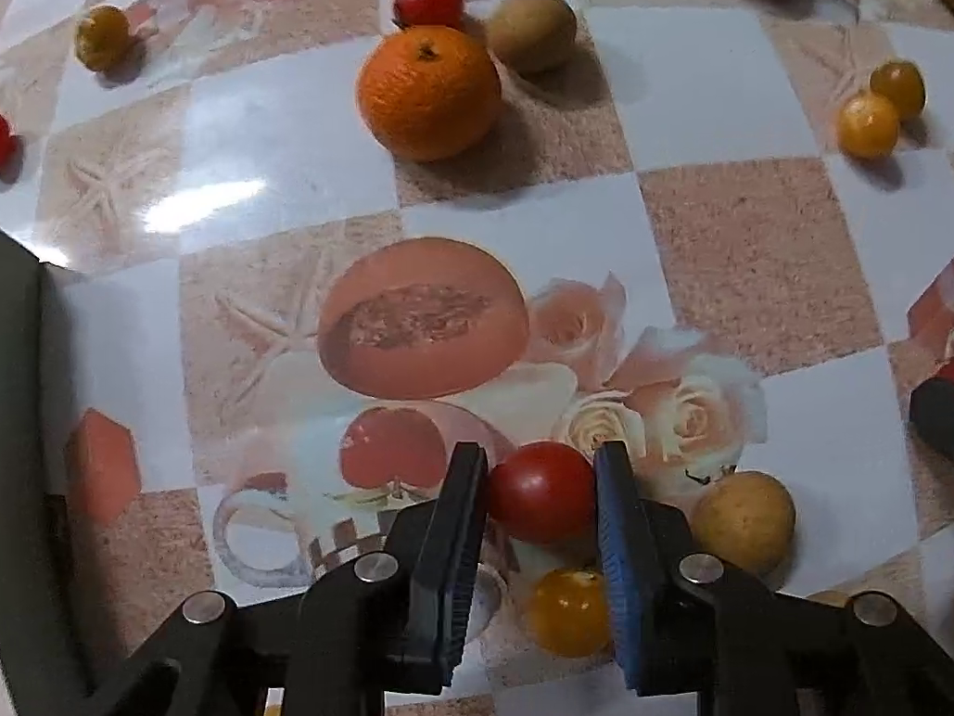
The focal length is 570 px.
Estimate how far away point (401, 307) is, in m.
0.14
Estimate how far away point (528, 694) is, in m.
0.12
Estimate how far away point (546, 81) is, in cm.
16.1
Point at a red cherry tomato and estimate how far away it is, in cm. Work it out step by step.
Location: (542, 488)
Endpoints: (541, 441), (541, 543)
Size in the image = 543 − 441 = 102 px
True size ≈ 2.1 cm
Distance from the camera = focal length × true size ÷ size in the image = 570 × 2.1 ÷ 102 = 11.7 cm
